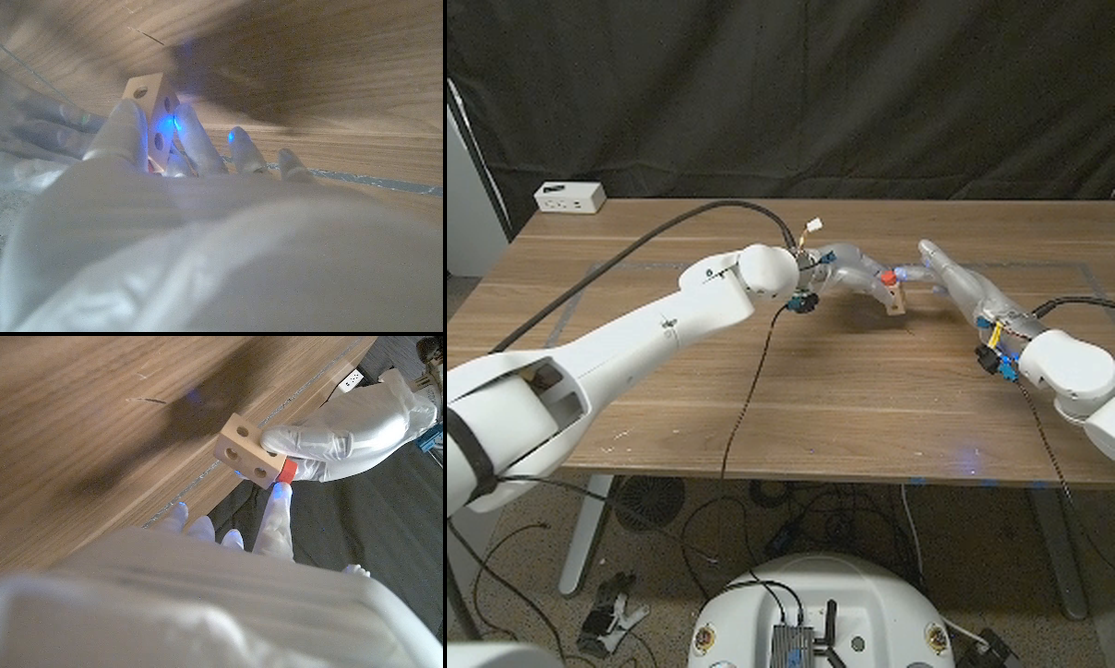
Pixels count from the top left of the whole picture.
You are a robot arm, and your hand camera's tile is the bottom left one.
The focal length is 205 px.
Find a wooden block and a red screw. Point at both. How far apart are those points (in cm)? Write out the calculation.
Wooden block: pixel (248, 449), depth ~ 17.4 cm
Red screw: pixel (289, 471), depth ~ 19.0 cm
Gap in the image plane ~ 4.1 cm
Depth gap = 19.0 - 17.4 = 1.6 cm
Total distance = sqrt(gap in the image plane**2 + depth gap**2) = sqrt(4.1**2 + 1.6**2) = 4.4 cm
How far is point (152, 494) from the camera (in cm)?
27.5
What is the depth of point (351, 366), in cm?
73.7
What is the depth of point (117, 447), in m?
0.174
